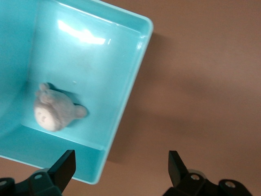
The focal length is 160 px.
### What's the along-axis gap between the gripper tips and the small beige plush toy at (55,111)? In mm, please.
143 mm

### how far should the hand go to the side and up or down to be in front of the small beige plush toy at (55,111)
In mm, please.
137 mm to the left, 28 mm up

